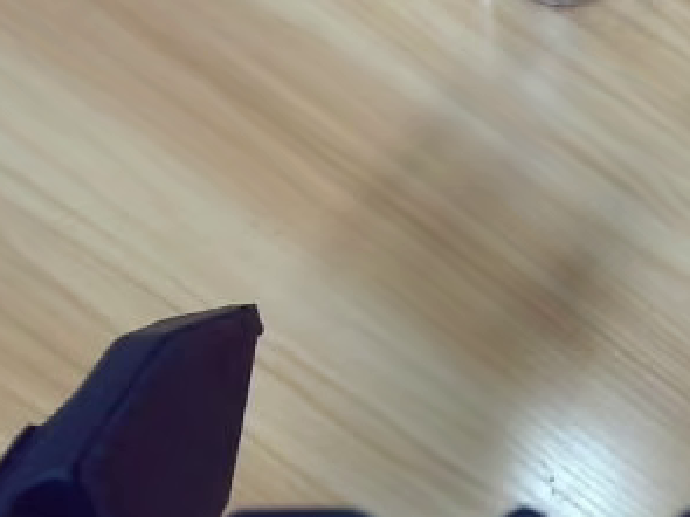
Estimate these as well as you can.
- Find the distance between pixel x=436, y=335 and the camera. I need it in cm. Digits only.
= 28.7
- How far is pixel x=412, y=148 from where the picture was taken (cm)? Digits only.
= 30.2
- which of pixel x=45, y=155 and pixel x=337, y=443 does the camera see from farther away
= pixel x=45, y=155
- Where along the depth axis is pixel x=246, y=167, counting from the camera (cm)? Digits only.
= 31.5
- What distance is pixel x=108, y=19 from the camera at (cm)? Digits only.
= 33.7
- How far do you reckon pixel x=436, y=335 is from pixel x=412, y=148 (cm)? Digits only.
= 7.9
